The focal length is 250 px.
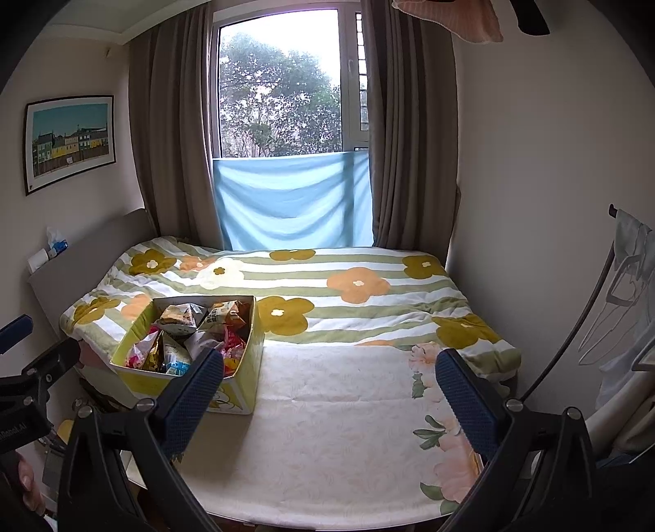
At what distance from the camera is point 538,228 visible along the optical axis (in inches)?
26.24

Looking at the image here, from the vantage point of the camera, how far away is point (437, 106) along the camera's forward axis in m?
1.110

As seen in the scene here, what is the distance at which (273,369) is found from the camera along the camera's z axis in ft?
1.766

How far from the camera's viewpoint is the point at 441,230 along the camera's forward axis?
4.774ft

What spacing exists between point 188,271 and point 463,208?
164.7cm

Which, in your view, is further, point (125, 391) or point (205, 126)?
point (205, 126)

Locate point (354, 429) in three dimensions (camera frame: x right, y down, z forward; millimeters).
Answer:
(50, 275, 403)

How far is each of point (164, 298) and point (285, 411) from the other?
16.85 inches

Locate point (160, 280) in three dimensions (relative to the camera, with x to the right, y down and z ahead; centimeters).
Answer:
(-90.6, 0.2, 114.8)

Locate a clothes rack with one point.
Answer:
(591, 310)

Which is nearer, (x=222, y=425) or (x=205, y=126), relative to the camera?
(x=222, y=425)

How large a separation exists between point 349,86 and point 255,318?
155.1 cm

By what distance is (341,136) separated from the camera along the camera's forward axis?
57.49 inches

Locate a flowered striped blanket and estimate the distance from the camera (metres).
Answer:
[348, 295], 1.120 metres

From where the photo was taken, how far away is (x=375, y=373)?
52.5 centimetres

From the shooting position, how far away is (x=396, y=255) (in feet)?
4.701

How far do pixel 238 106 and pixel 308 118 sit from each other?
505 millimetres

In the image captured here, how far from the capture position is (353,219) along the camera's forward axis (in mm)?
1704

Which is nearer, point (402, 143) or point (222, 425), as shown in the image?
point (222, 425)
